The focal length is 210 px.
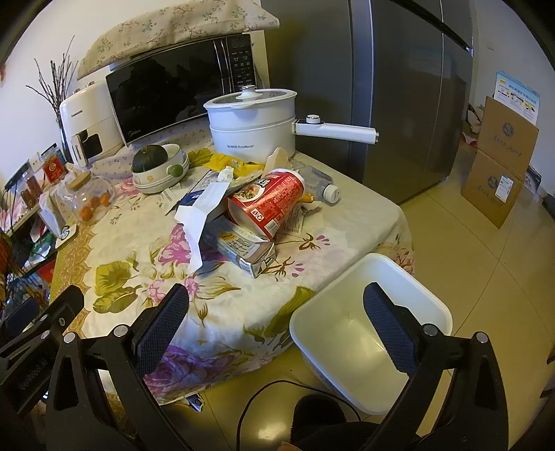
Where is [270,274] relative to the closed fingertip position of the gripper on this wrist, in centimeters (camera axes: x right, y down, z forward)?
(-1.2, 3.3, 17.4)

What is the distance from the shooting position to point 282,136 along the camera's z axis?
48.1cm

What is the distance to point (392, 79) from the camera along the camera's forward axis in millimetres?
396

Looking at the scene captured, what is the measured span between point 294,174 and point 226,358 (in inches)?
10.92

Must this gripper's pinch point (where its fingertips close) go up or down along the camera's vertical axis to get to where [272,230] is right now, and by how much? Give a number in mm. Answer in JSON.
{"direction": "up", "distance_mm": 31}

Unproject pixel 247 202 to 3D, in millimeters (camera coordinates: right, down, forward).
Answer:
(-39, -33, 283)

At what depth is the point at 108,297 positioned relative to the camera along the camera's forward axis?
27.9 cm

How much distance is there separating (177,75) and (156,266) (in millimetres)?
528

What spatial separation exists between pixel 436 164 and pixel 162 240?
1.112 metres

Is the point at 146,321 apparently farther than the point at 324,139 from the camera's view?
No

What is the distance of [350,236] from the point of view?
1.120ft

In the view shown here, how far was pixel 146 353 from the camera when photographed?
0.202 feet

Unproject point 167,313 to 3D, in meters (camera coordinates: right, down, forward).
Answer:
(-0.050, 0.040, 0.082)

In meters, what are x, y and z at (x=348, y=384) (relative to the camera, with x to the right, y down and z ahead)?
(0.161, 0.359, 0.366)

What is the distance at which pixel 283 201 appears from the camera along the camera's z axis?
0.285 metres

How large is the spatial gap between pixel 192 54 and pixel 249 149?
1.192 ft

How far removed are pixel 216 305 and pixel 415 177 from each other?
0.869 metres

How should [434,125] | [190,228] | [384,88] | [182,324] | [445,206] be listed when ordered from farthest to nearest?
1. [445,206]
2. [434,125]
3. [384,88]
4. [190,228]
5. [182,324]

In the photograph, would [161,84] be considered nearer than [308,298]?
No

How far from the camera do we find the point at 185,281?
1.006 feet

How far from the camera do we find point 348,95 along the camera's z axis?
48.0cm

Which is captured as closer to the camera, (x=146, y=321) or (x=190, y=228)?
(x=146, y=321)

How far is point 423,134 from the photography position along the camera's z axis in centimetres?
59.2

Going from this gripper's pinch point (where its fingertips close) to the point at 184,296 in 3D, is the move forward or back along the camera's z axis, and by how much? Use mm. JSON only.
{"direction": "back", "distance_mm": 28}

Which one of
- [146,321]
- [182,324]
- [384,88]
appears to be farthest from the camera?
[384,88]

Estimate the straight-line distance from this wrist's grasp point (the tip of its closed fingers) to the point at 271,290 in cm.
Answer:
16.2

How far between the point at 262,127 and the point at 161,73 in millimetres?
370
